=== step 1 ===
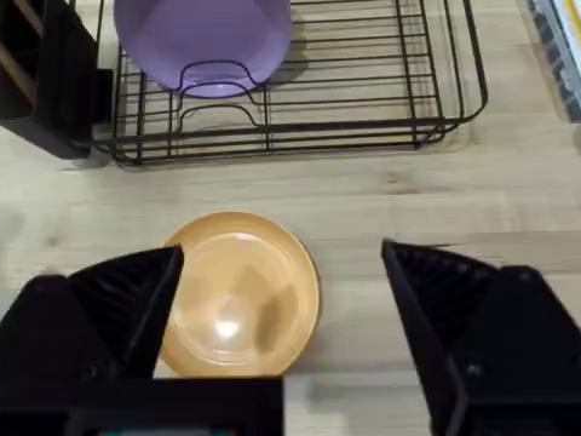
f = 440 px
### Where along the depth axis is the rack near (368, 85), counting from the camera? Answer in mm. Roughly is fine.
Somewhere near 520 mm.

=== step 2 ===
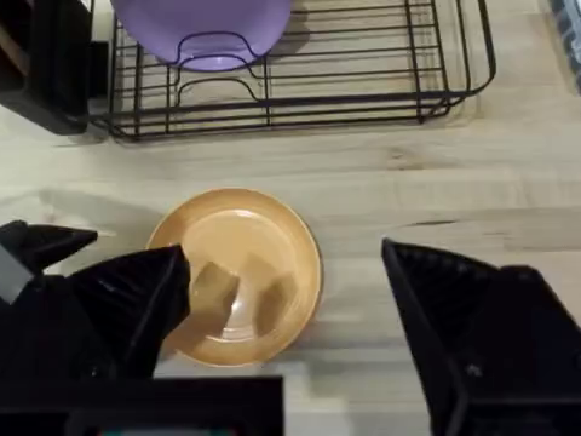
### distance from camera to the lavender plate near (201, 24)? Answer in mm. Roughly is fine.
Depth: 458 mm.

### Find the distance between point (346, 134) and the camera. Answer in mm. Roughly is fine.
It's roughly 485 mm from the lens.

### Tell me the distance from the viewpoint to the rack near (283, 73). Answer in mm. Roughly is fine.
The rack near (283, 73) sits about 502 mm away.

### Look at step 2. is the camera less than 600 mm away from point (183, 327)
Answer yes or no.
yes

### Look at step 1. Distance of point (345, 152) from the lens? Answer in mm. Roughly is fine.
Roughly 499 mm.

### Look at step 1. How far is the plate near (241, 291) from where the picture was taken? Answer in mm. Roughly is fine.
Depth: 458 mm.

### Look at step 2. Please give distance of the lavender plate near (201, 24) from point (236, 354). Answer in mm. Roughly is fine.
Somewhere around 339 mm.

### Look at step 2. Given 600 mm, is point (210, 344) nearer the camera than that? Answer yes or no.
yes

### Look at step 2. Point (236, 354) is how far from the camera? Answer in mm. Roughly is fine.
Roughly 431 mm.

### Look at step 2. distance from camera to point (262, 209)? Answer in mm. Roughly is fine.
Its depth is about 459 mm.

